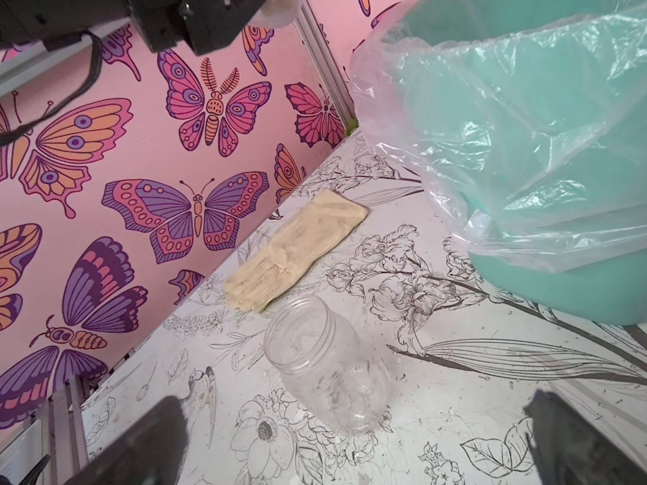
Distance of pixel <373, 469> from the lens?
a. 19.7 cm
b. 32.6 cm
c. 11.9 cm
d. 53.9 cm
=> b
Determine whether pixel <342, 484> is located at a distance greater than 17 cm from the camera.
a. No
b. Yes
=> b
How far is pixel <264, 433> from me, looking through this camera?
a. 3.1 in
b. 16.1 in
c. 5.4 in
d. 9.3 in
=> b
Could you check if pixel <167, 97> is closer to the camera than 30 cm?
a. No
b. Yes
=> a
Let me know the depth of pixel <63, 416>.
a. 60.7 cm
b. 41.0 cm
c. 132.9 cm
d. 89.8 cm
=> a
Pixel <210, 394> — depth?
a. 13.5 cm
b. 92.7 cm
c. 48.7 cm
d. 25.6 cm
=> c
